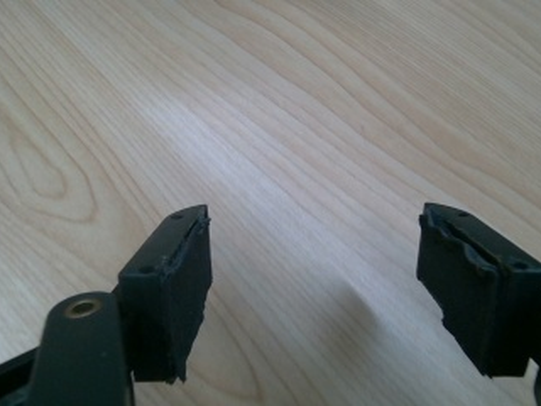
Input: In the actual world, the spot at [154, 386] is how far from the spot at [453, 105]? Use cm. Number only.
Output: 16.7
Input: In the actual world, the spot at [66, 347] is how far from the spot at [305, 139]? Use cm. Number only.
Output: 11.4
Input: In the actual world, the spot at [225, 186] is how far from the spot at [105, 105]? Use cm. Number only.
Output: 5.8
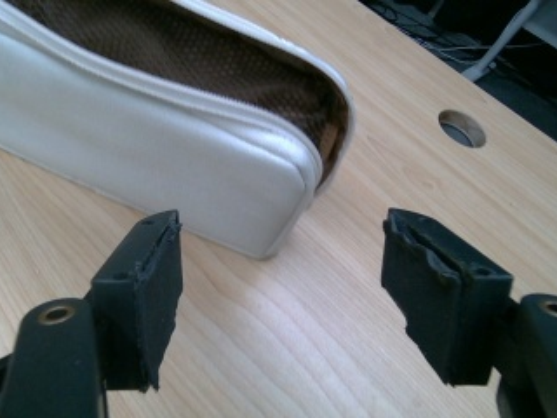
Input: In the actual world, the spot at [230, 368] is how far from the spot at [275, 354]? Use cm. Number only.
Output: 2.6
Input: In the actual world, the spot at [366, 93] is how far from the spot at [272, 324]? Use cm. Number only.
Output: 24.4
Input: In the actual world, the spot at [455, 213] is how far from the spot at [79, 180]? Use cm. Number only.
Output: 27.2
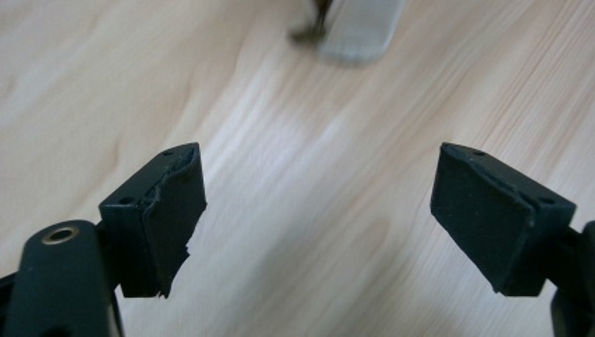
Input: In the actual world, the spot at [239, 118] is how far from the spot at [472, 38]? Use cm. Number only.
Output: 13.4
Input: In the actual world, the spot at [350, 222] is how far from the spot at [243, 273]? Use cm. Number only.
Output: 4.9
Input: In the actual world, the spot at [250, 84] is how far from the spot at [458, 235]? Use cm. Number only.
Output: 12.5
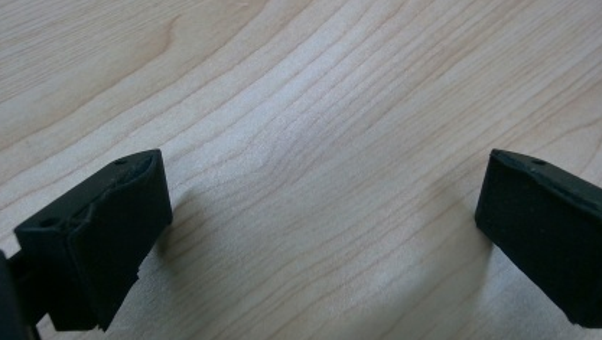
Input: In the actual world, the spot at [142, 58] is how far from the spot at [269, 114]? Use cm. Number only.
Output: 5.4
Input: In the actual world, the spot at [266, 313] is how far from the spot at [446, 267]? Use cm. Number only.
Output: 5.4
Input: In the actual world, the spot at [303, 274] is how far from the spot at [505, 316]? Use cm. Number only.
Output: 5.8
